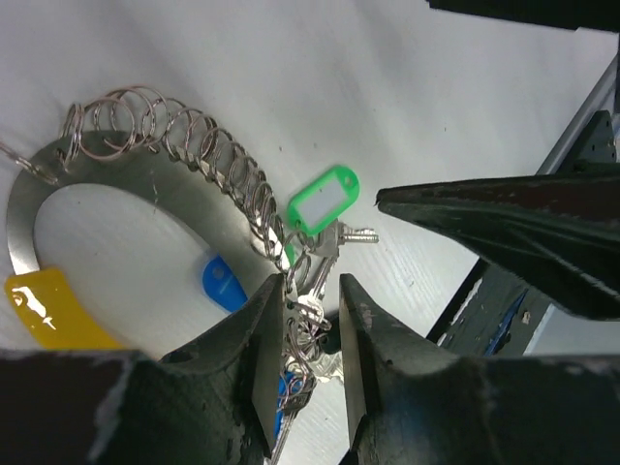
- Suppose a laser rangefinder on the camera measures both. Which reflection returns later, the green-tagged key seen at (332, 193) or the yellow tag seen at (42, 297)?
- the green-tagged key
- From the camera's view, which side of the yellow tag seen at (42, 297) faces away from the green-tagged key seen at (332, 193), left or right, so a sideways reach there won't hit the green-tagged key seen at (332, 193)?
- left
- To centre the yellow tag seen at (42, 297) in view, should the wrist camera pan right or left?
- left
